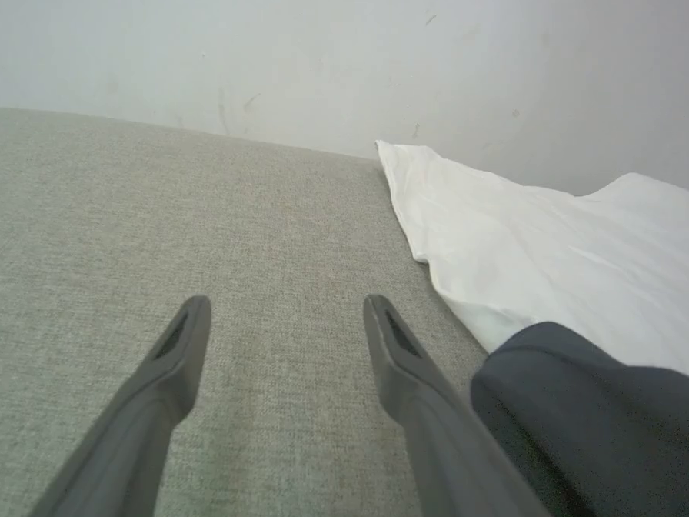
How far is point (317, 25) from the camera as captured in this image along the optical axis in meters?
0.43

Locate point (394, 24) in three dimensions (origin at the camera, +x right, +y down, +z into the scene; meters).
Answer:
(0.058, -0.272, 0.443)

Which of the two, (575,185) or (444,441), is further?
(575,185)

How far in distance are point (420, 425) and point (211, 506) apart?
7.7cm

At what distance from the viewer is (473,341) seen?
180 millimetres

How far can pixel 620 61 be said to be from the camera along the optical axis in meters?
0.49

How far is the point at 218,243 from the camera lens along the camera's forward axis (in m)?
0.20

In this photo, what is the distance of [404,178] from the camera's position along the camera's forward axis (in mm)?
300

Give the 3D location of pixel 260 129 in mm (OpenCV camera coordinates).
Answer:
(-115, -175, 506)

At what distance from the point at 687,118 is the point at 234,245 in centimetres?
66.4

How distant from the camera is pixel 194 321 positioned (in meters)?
0.09

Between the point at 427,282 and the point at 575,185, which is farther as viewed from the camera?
the point at 575,185

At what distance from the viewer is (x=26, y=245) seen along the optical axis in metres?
0.17

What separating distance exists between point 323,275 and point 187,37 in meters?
0.40

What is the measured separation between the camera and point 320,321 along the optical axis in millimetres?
169

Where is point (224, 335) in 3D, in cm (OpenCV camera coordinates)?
(-4.9, 3.2, 15.2)

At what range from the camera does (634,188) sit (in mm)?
385

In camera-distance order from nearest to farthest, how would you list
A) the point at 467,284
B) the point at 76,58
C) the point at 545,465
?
the point at 545,465, the point at 467,284, the point at 76,58

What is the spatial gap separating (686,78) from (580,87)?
0.461 feet

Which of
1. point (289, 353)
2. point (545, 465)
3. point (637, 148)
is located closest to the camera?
point (545, 465)

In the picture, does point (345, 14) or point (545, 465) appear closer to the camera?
point (545, 465)

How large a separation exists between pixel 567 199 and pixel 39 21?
61.3cm

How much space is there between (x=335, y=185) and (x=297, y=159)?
54 mm
